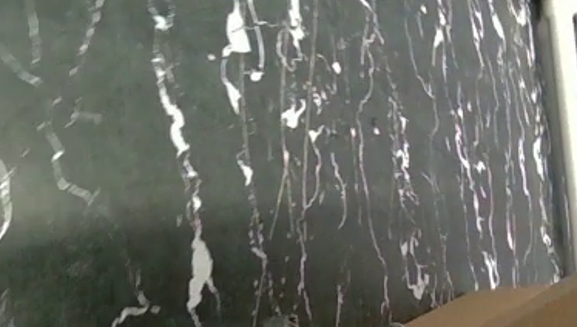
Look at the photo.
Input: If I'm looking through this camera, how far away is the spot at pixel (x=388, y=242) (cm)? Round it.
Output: 39cm
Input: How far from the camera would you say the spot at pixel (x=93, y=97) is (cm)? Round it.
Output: 24cm
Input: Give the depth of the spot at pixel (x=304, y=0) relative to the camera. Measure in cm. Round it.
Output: 36cm
